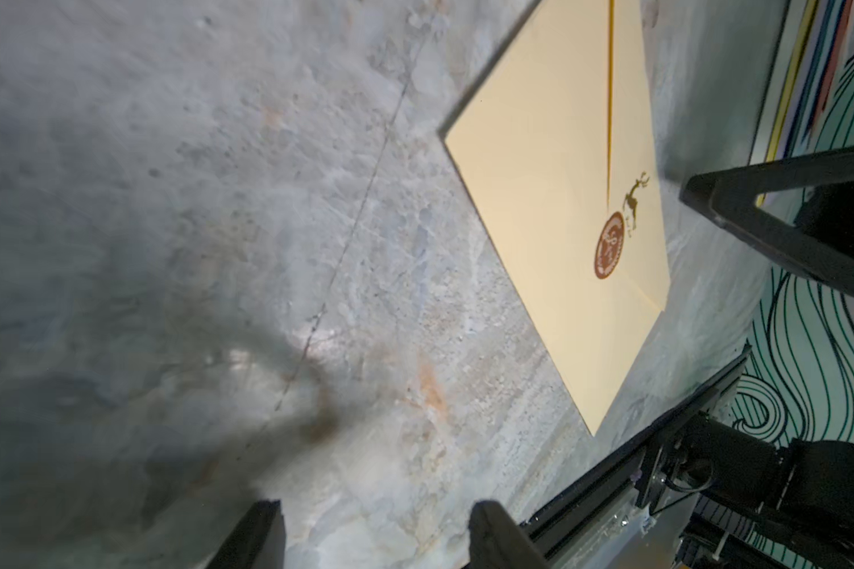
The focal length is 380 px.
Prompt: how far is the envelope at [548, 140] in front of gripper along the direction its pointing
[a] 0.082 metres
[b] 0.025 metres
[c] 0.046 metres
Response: a

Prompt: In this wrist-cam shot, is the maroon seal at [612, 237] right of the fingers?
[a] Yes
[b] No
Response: a

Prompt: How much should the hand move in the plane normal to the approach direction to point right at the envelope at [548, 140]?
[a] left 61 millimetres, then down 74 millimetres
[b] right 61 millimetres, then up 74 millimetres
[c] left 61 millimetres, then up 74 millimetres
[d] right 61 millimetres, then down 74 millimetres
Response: b

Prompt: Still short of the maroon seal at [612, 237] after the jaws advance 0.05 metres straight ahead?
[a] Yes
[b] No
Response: a

